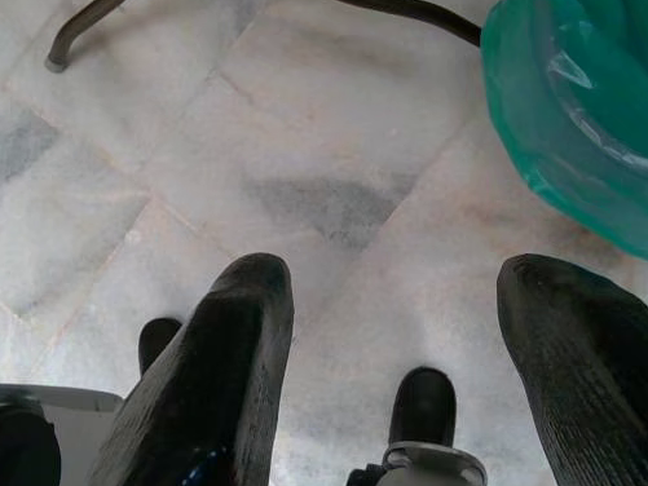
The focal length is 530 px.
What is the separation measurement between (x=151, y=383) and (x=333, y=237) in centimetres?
60.7

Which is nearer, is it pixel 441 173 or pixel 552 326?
pixel 552 326

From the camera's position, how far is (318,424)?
642 mm

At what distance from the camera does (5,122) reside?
2.525ft

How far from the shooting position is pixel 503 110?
17.74 inches

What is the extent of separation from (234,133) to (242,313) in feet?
2.176

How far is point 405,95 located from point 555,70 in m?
0.315

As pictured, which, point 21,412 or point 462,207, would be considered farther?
point 462,207

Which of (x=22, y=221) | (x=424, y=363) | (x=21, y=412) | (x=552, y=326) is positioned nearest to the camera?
(x=552, y=326)

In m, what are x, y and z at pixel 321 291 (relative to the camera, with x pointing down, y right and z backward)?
(0.062, -0.003, -0.662)

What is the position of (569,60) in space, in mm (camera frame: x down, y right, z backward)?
(-131, 176, -371)

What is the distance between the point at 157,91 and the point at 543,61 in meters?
0.537

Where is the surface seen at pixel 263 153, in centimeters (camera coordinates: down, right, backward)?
(-12.0, -8.1, -69.6)

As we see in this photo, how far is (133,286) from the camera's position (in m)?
0.698

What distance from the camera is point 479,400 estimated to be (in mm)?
617

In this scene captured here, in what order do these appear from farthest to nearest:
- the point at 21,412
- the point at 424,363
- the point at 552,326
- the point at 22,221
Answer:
the point at 22,221 > the point at 424,363 > the point at 21,412 > the point at 552,326

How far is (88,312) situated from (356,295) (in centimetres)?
36.4

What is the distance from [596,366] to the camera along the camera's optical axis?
0.066 meters

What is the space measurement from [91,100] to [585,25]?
648mm

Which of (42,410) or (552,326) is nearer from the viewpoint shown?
(552,326)

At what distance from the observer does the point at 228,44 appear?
2.375 ft

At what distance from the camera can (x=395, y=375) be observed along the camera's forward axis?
635 mm

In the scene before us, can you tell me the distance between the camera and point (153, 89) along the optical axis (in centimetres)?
73.4
